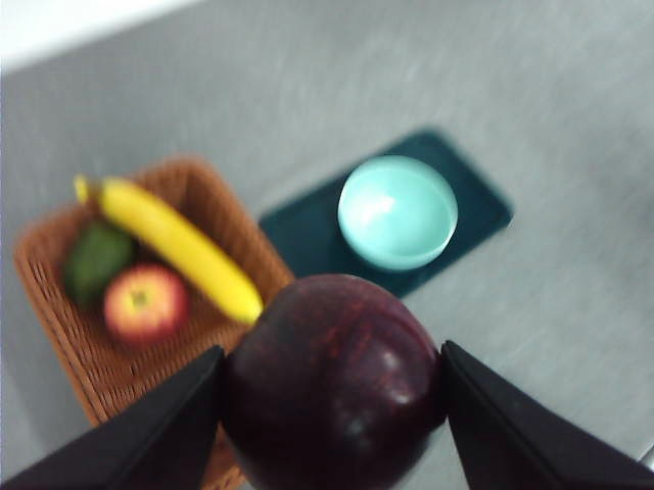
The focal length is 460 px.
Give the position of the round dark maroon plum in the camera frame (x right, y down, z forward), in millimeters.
(0, 34, 100)
